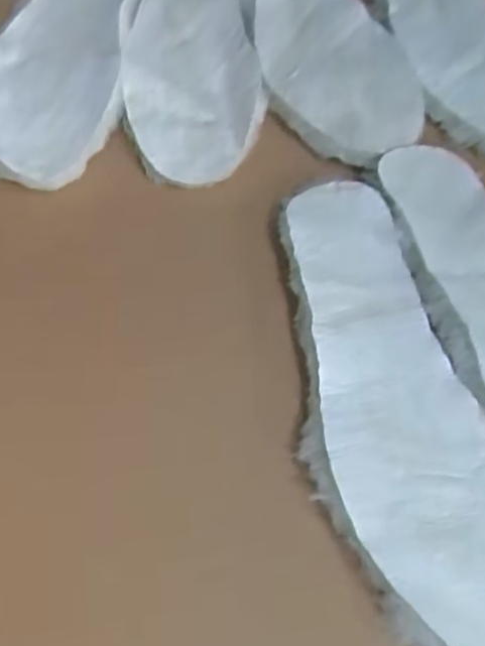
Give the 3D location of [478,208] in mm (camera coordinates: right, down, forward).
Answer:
(134, -65, 393)

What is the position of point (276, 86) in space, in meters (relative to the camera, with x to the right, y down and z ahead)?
(0.021, -0.150, 0.430)

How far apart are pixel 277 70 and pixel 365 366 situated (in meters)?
0.211

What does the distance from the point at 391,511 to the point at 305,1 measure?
35.1 centimetres

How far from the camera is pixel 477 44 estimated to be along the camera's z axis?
1.508 feet

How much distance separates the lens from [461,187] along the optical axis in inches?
15.74

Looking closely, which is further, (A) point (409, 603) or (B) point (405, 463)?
(B) point (405, 463)

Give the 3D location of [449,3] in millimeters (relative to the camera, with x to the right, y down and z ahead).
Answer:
(141, -219, 475)

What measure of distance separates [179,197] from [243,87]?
0.285 ft

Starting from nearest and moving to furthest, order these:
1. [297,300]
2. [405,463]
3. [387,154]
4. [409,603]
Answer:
[409,603]
[405,463]
[297,300]
[387,154]

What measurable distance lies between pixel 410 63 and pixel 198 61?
0.453ft

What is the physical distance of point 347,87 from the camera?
427 millimetres

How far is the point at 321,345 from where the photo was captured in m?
0.345

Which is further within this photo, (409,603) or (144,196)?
(144,196)

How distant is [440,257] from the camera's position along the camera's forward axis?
373 millimetres

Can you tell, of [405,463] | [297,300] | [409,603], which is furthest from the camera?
[297,300]

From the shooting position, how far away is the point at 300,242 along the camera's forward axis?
0.375m

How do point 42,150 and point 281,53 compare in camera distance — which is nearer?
point 42,150

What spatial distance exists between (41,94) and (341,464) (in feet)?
0.939

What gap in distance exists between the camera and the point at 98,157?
40.5 centimetres

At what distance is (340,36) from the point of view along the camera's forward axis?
45.3 cm

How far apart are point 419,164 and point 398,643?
0.863ft

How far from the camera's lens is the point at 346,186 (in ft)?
1.300
